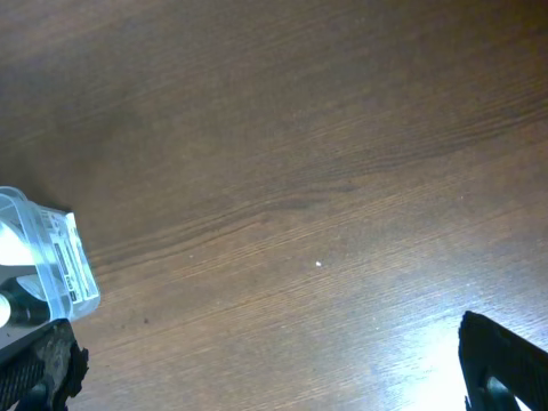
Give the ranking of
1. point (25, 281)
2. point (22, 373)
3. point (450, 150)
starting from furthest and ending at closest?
point (450, 150), point (25, 281), point (22, 373)

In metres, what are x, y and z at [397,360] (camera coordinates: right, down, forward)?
(0.124, 0.156, 0.379)

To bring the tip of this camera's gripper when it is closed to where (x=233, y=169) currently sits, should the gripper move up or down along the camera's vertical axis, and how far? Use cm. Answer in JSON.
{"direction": "up", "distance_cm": 7.3}

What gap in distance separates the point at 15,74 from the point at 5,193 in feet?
0.65

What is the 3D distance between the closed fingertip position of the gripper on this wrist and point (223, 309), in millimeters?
300

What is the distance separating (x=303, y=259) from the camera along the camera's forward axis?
38.8cm

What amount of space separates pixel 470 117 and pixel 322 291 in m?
0.24

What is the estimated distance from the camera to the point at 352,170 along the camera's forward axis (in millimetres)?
399

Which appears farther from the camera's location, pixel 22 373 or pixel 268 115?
pixel 268 115

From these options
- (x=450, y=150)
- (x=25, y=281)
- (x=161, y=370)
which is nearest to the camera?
(x=25, y=281)

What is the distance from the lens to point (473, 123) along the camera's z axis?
1.332ft

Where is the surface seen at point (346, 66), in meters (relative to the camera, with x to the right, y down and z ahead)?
(0.079, -0.153, 0.412)

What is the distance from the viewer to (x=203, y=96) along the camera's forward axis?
407 millimetres

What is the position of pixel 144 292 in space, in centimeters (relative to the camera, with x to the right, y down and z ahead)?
(-13.7, 9.2, 38.3)

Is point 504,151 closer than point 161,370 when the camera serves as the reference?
No

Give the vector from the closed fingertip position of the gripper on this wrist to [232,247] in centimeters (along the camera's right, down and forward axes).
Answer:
(-3.9, 0.9, 29.4)

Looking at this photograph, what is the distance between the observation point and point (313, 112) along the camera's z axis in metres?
0.41

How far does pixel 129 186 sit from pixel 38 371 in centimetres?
34.6

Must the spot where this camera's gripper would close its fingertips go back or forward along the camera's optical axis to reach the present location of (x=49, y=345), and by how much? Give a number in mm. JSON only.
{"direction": "back", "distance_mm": 19}

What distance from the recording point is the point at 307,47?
1.359ft

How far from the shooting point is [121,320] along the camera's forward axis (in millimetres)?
379

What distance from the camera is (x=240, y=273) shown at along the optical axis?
38.6cm

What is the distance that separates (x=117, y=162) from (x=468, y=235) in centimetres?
38.1

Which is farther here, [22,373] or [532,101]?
[532,101]

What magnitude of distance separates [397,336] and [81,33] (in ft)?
1.58

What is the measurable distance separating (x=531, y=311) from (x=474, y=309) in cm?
5.6

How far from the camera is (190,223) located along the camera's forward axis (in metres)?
0.39
